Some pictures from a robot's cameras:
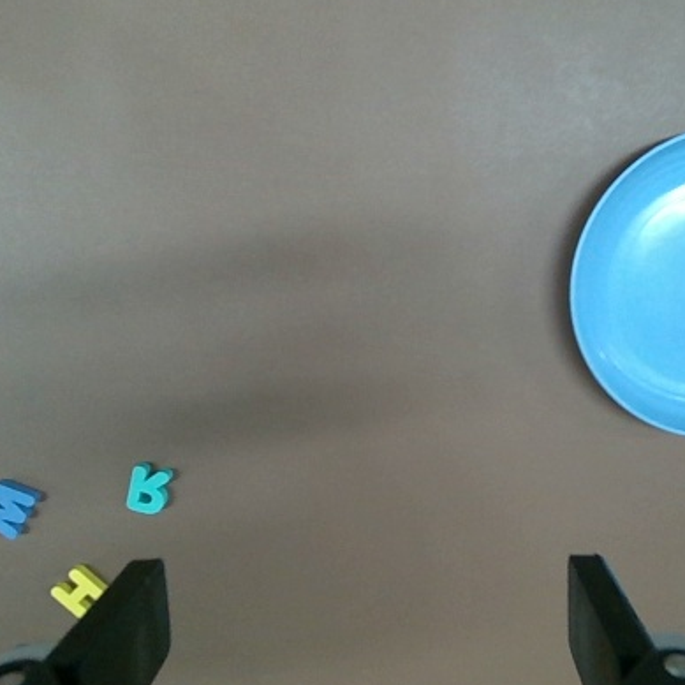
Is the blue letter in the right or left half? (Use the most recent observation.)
left

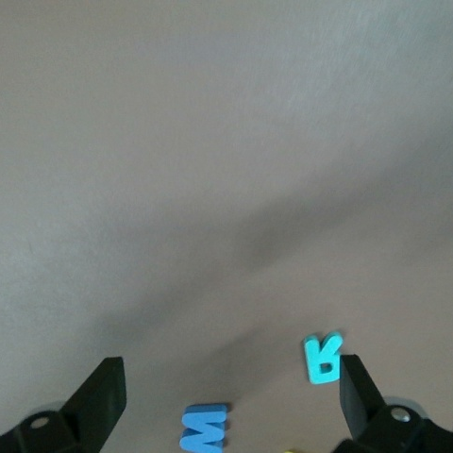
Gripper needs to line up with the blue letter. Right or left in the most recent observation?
right

